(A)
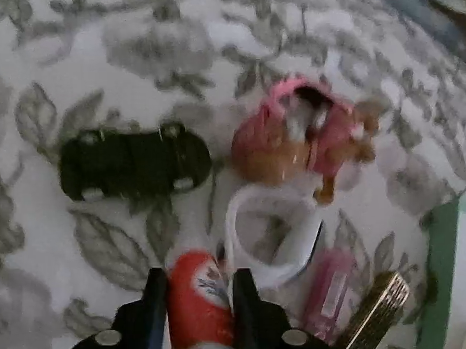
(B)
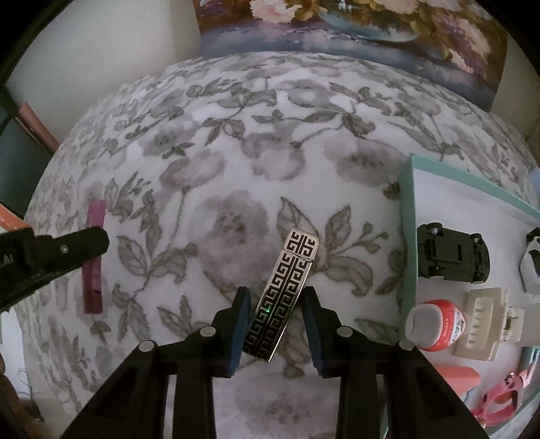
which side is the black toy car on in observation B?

Right

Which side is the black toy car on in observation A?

Left

